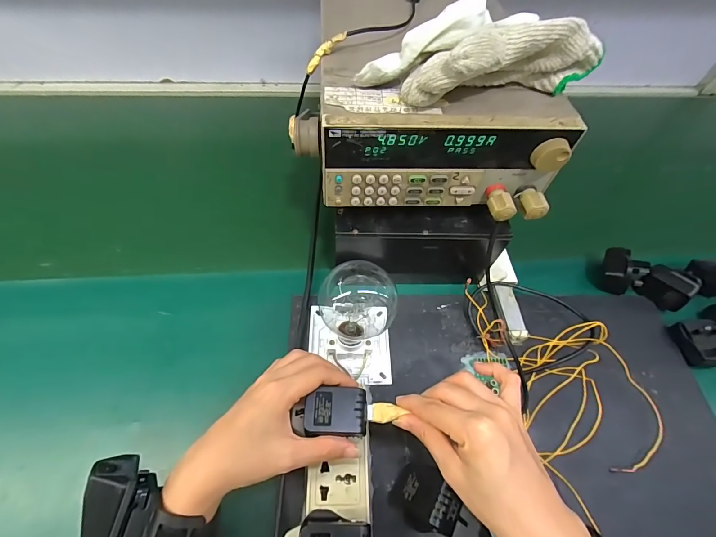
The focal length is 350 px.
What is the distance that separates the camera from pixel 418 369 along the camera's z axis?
15.03 inches

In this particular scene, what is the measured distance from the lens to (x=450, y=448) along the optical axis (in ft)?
0.813

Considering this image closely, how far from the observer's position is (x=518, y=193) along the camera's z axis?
334 mm

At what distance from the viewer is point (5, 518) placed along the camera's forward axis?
297 millimetres

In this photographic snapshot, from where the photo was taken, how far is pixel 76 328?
375mm

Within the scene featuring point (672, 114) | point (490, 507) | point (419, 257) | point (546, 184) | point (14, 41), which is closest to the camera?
point (490, 507)

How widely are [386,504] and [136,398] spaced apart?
0.263m

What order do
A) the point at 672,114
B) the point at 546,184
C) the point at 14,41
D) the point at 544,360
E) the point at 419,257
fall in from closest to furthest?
the point at 546,184 → the point at 544,360 → the point at 419,257 → the point at 672,114 → the point at 14,41

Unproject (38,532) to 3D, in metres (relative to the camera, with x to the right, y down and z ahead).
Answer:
(-0.264, 0.217, 0.292)

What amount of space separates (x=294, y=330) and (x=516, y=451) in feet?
0.801

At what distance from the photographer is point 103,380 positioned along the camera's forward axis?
356 mm

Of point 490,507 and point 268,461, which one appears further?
point 268,461

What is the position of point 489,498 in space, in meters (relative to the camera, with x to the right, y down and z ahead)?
(0.080, 0.140, 0.220)

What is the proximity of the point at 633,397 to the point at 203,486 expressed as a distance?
1.325ft

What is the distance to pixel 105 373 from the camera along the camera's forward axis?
0.359m

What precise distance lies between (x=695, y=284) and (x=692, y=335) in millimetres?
59

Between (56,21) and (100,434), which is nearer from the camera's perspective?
(100,434)

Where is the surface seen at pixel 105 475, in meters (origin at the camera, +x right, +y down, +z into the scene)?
(-0.167, 0.136, 0.233)

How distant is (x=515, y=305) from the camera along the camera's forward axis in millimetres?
403

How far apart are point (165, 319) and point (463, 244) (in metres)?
0.354

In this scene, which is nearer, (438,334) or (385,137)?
(385,137)

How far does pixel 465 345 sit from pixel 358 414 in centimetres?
17.2

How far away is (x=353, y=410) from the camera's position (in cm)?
27.8
